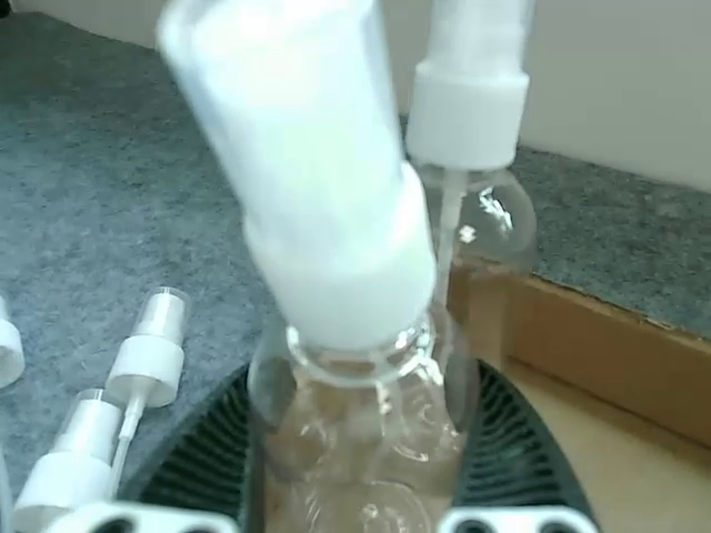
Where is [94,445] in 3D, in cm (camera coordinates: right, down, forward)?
(-8.4, 5.5, 15.3)

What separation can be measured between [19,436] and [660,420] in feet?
0.718

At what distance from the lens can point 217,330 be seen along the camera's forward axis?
0.206 m

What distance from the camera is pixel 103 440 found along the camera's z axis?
156mm

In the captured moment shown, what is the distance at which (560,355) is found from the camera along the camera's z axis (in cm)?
17.9

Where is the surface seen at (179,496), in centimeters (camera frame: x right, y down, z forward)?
(-3.0, 3.6, 8.0)

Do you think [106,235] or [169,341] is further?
[106,235]

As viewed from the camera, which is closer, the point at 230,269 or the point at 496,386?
the point at 496,386

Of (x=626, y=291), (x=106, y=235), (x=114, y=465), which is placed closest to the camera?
(x=114, y=465)

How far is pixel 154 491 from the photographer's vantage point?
0.256 feet

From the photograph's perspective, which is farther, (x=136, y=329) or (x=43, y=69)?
(x=43, y=69)

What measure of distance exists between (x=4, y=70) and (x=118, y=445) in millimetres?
389

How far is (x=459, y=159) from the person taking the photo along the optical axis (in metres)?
0.102

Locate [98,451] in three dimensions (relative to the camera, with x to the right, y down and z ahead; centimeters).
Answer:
(-8.2, 5.6, 15.3)

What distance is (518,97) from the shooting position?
95 mm

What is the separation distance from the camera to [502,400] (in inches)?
4.04

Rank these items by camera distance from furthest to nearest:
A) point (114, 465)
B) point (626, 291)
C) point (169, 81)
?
point (169, 81) > point (626, 291) > point (114, 465)

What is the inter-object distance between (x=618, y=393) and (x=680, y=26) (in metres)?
0.191

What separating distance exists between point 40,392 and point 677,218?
0.300m

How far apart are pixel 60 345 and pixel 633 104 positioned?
1.001 feet

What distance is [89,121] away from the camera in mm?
338

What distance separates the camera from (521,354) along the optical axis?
0.189 metres

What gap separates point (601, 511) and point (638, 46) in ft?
0.749
